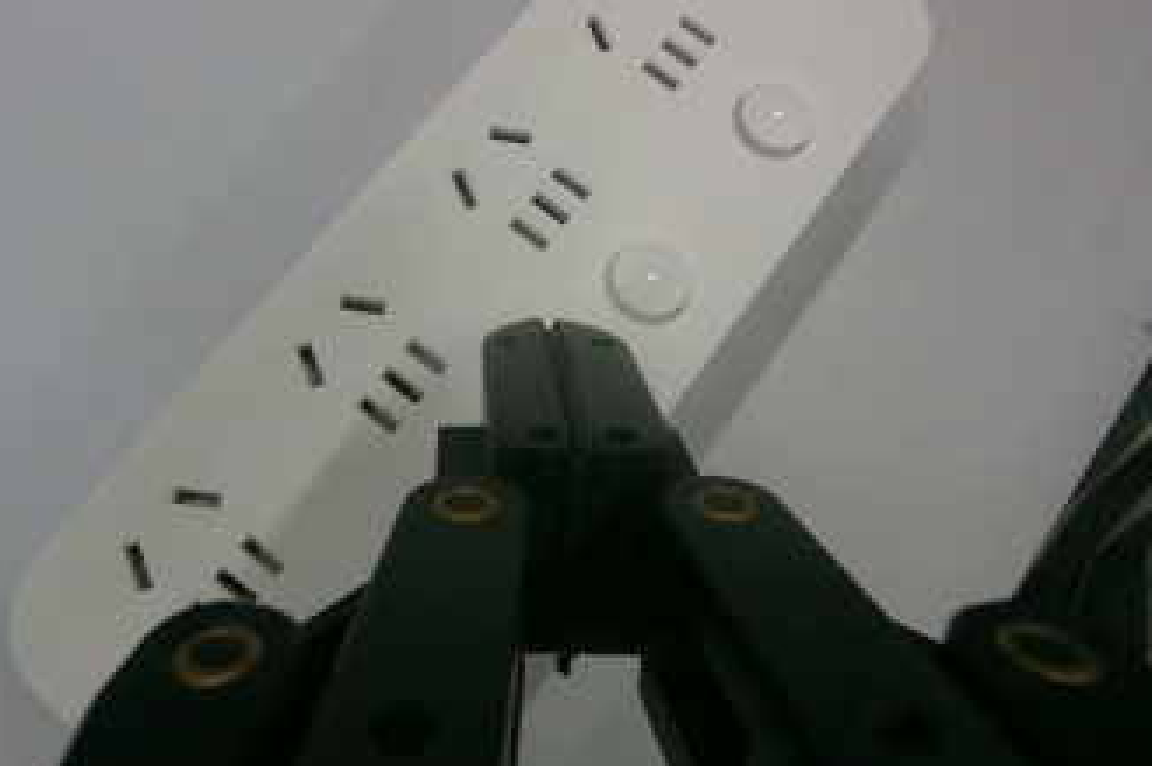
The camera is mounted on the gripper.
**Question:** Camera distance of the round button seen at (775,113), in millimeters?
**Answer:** Roughly 144 mm.

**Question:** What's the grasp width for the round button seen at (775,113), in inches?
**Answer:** Maybe 0.6 in.

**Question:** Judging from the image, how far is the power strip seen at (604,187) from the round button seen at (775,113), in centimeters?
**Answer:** My estimate is 3.7 cm.

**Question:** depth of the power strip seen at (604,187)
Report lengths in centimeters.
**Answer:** That's 14.0 cm.

